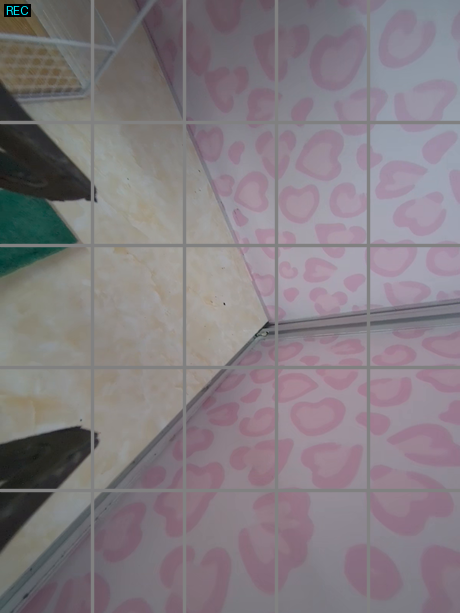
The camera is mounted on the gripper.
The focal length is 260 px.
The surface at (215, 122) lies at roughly 19.6 in from the camera.
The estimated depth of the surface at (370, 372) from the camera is 15.6 in.
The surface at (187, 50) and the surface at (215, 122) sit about 4.6 in from each other.
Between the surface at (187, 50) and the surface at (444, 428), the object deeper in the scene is the surface at (187, 50).
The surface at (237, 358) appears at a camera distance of 22.0 in.
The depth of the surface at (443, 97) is 13.7 in.
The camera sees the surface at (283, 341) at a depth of 23.1 in.
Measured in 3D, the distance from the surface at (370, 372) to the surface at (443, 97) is 15.2 in.
